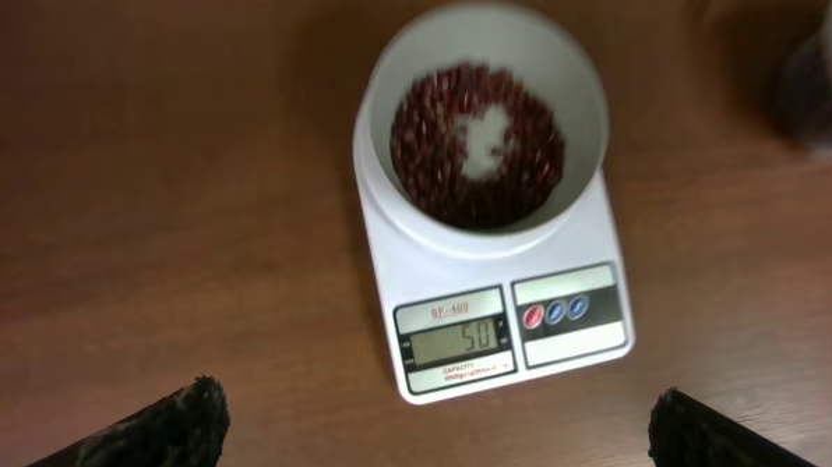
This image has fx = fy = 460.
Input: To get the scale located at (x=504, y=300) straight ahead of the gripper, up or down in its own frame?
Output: down
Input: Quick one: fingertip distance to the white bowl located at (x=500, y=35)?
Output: 212 millimetres
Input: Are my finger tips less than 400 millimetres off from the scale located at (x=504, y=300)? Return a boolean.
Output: true
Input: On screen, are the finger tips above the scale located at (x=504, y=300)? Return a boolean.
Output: false
